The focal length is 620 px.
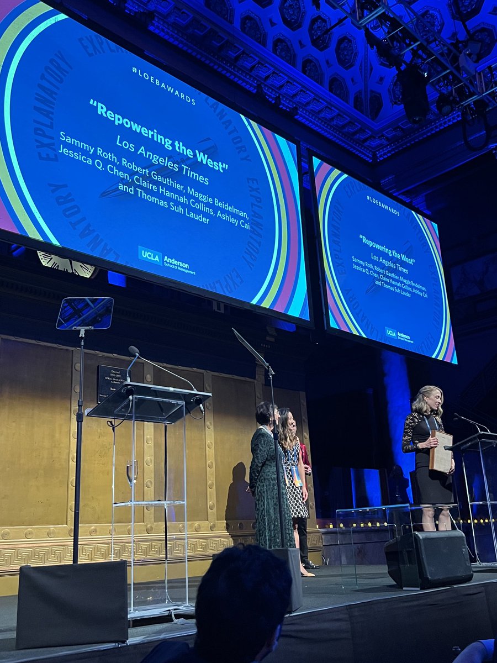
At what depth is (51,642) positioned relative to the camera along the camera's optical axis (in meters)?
2.02

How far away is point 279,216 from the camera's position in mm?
5367

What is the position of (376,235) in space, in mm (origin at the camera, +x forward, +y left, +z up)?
(6379, -1305, 978)

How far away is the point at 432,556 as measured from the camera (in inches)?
129

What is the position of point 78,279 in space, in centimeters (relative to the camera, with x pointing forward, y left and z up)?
(508, 138, 42)

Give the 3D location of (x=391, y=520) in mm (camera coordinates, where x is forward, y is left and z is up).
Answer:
(3420, -781, -1035)

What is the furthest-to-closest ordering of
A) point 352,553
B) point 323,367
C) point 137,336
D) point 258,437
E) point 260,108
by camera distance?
1. point 323,367
2. point 260,108
3. point 137,336
4. point 258,437
5. point 352,553

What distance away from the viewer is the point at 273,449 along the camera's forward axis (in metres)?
4.31

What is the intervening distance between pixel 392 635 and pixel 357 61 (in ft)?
19.3

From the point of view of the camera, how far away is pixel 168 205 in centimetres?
438

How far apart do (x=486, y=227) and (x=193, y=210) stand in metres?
4.87

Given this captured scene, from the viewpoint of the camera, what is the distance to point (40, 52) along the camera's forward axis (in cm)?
390

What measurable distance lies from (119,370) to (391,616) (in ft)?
10.2

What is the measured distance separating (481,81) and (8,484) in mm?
5647

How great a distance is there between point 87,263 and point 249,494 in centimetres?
312

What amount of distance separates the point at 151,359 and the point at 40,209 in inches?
87.9

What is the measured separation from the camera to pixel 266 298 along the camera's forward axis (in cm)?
494

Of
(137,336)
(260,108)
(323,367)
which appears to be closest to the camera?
(137,336)

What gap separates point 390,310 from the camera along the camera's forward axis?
243 inches

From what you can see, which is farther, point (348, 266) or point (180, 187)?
point (348, 266)

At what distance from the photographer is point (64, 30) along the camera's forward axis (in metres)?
4.09

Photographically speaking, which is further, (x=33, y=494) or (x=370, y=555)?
(x=33, y=494)
